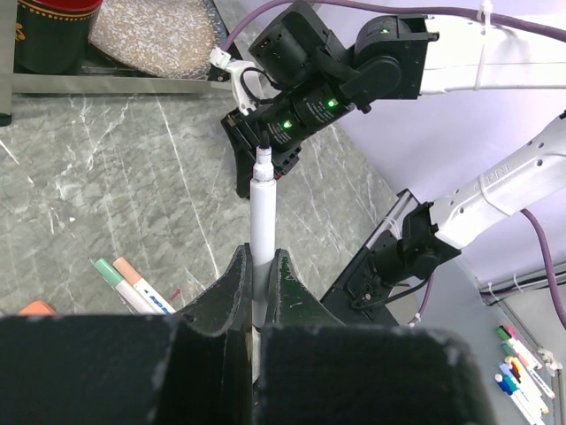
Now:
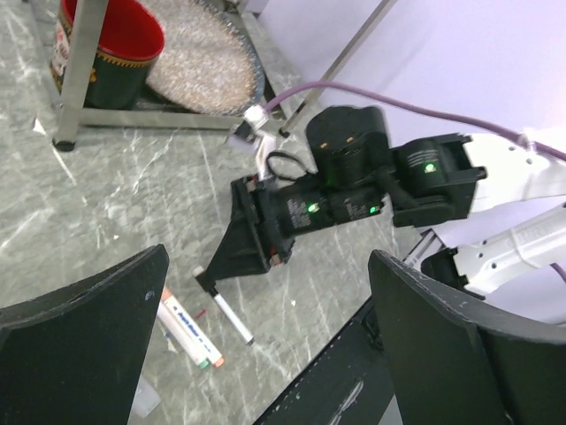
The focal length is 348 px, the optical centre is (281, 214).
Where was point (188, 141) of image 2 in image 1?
[147, 108]
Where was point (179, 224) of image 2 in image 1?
[144, 200]
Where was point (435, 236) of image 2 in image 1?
[411, 196]
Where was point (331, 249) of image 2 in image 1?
[308, 216]
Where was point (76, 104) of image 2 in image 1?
[6, 68]
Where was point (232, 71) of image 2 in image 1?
[189, 28]
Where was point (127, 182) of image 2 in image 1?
[80, 158]
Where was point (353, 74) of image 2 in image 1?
hidden
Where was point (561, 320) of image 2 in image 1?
[530, 270]
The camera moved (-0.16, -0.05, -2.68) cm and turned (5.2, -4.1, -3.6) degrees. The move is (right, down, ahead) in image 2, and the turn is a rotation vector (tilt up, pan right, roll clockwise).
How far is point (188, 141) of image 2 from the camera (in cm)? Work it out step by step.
Same point in image 1: (147, 108)
Lens distortion: small
Corrected for the turn = (147, 108) rotated by (-5.2, 4.1, 3.6) degrees = (183, 137)
Disparity in x = 183 - 188 = -5 px, too small to triangulate
Depth ≈ 52.8 cm
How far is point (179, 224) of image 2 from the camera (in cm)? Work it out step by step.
Same point in image 1: (144, 200)
Lens distortion: small
Corrected for the turn = (144, 200) rotated by (-5.2, 4.1, 3.6) degrees = (172, 224)
Disparity in x = 172 - 179 = -7 px, too small to triangulate
Depth ≈ 44.5 cm
